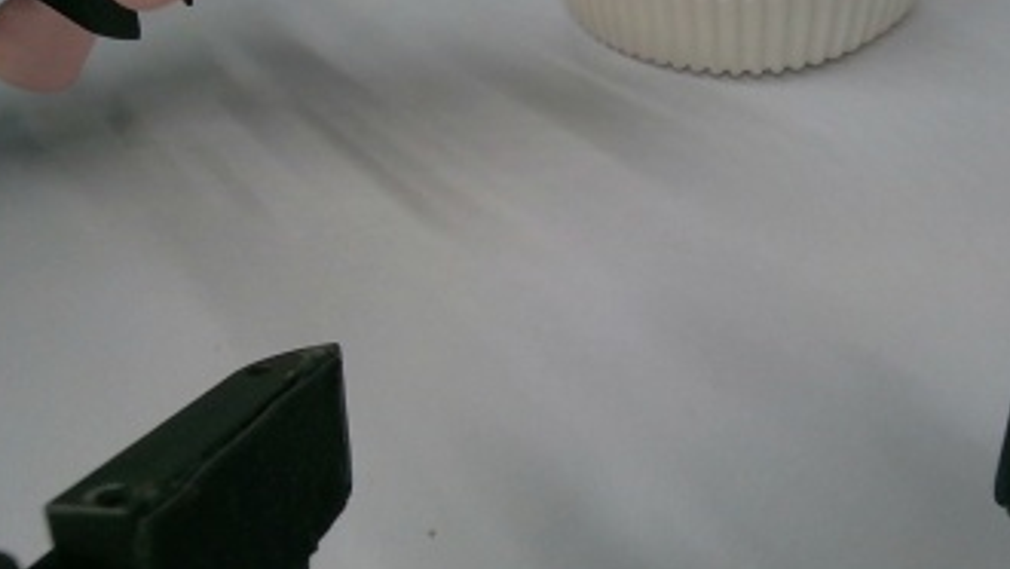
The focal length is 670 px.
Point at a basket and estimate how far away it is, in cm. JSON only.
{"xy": [717, 10], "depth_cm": 22.1}
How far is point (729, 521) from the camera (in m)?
0.144
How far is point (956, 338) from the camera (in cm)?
16.2
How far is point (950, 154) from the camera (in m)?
0.202
